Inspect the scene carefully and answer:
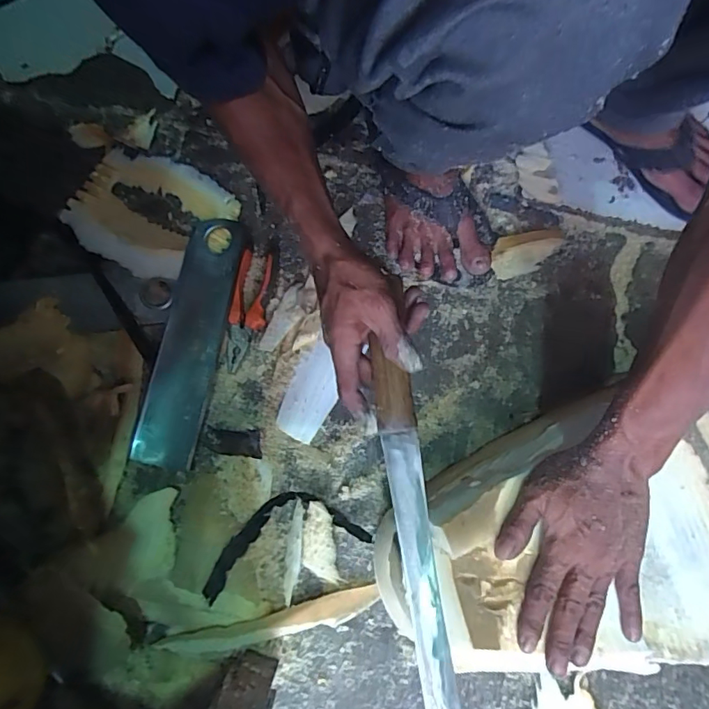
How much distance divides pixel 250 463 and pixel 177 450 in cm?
8.2

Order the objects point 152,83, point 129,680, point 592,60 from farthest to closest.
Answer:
1. point 152,83
2. point 129,680
3. point 592,60

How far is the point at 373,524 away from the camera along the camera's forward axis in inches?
21.72

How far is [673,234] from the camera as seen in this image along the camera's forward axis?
1.985ft

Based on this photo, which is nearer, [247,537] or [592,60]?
[592,60]

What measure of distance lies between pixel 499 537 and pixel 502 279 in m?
0.310

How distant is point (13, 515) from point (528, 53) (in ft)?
2.104

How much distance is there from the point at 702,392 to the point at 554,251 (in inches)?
12.51

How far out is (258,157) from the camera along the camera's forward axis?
0.413 m

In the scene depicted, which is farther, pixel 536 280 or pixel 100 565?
pixel 536 280

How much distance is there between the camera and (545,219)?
2.036 feet

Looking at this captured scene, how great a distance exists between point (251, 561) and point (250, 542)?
0.77 inches

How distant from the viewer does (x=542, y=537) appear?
0.419 metres

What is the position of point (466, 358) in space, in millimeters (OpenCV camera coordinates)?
(135, 5, 589)

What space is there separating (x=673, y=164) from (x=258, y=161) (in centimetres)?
48.4

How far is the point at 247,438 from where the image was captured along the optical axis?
52.3cm

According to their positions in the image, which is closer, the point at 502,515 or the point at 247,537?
the point at 502,515

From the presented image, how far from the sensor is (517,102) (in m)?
0.235

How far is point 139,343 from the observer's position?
579 millimetres

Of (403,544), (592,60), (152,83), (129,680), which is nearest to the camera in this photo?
(592,60)

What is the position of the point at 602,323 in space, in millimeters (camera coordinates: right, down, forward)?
(305, -38, 601)

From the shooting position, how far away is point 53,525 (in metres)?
0.544

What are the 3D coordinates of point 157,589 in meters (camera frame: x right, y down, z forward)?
(-0.214, 0.255, 0.531)
